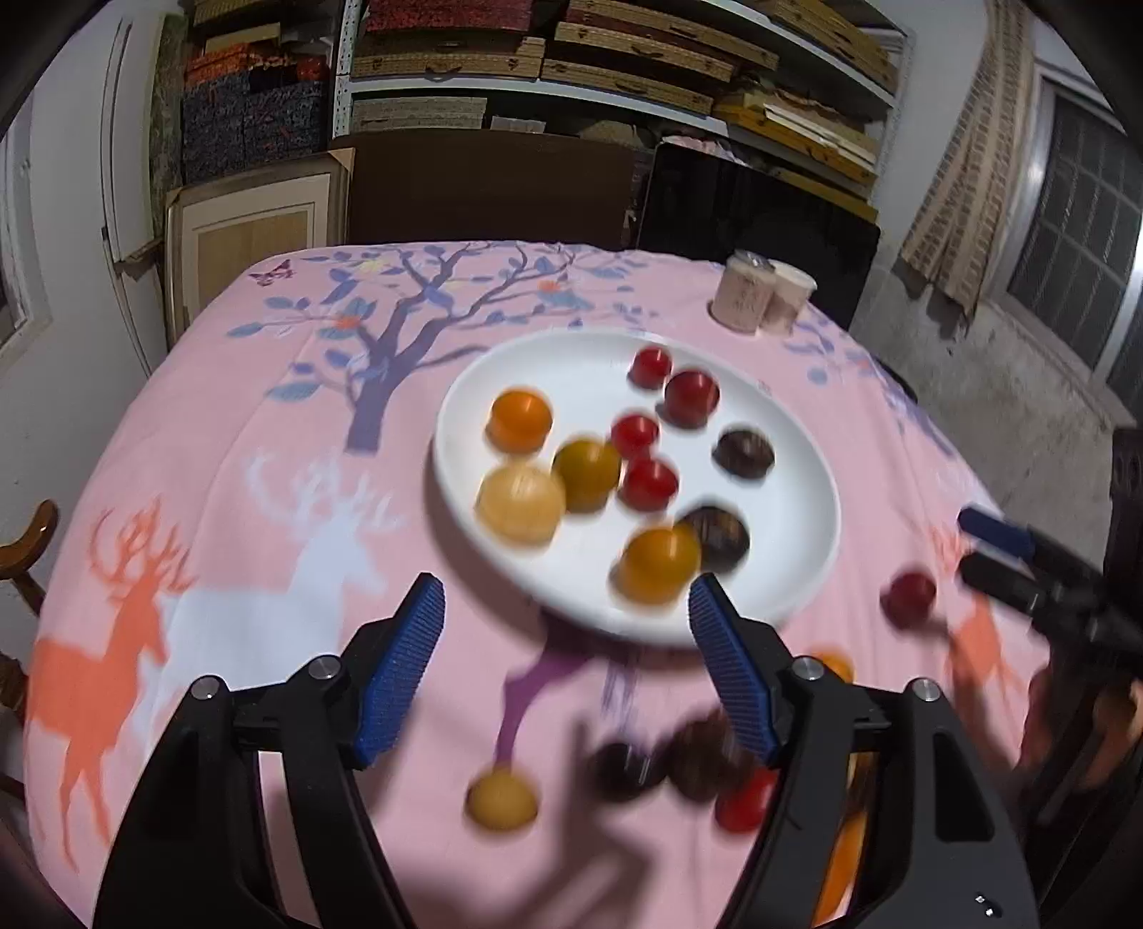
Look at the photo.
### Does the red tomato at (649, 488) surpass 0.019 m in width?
Yep

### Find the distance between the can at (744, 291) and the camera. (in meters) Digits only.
0.453

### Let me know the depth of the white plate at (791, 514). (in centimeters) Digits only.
26.2

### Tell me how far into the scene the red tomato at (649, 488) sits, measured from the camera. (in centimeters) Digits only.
24.0

